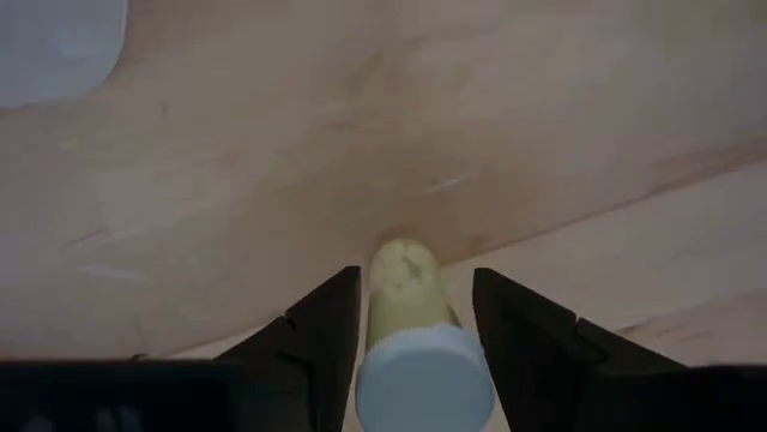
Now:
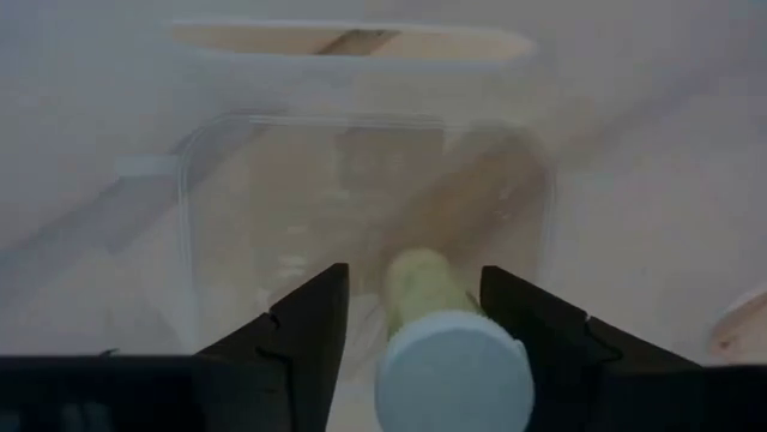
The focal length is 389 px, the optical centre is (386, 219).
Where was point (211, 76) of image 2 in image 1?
out of view
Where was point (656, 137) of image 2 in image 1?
out of view
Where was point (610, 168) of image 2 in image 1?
out of view
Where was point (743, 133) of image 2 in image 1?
out of view
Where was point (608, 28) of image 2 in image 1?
out of view
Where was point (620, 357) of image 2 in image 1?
on the gripper
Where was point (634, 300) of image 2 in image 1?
out of view
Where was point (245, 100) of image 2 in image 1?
out of view
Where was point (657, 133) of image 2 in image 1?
out of view
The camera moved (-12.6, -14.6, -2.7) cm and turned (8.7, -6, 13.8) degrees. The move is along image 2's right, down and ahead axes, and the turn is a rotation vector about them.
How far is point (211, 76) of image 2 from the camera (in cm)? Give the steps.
Match in image 1: out of view, so can't triangulate
Depth by eye ≈ 12.3 cm
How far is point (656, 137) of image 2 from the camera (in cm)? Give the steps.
Match in image 1: out of view, so can't triangulate
Depth by eye ≈ 12.7 cm
